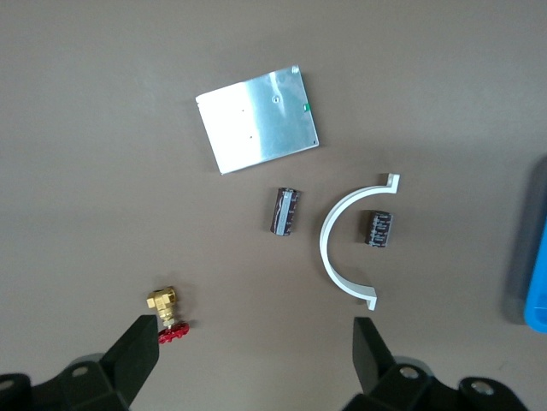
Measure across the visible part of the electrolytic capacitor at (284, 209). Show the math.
Physical span ≈ 6.5 cm
Opposite edges: (278, 235), (290, 188)
Apparent span = √((290 - 278)² + (235 - 188)²) = 49 px
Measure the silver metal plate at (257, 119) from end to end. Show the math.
Physical span ≈ 12.9 cm
Opposite edges: (208, 135), (308, 105)
Apparent span = √((308 - 208)² + (135 - 105)²) = 104 px
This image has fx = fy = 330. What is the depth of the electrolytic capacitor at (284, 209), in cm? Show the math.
Depth = focal length · physical span / apparent span = 330 · 6.5 / 49 = 43.8 cm
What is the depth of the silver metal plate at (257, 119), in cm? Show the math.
Depth = focal length · physical span / apparent span = 330 · 12.9 / 104 = 40.9 cm
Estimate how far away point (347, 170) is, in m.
0.460
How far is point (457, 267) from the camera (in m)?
0.492
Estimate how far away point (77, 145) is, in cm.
45.3
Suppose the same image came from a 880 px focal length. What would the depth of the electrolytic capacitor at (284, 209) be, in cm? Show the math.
Depth = focal length · physical span / apparent span = 880 · 6.5 / 49 = 116.7 cm
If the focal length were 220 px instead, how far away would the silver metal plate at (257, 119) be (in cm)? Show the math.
Depth = focal length · physical span / apparent span = 220 · 12.9 / 104 = 27.3 cm
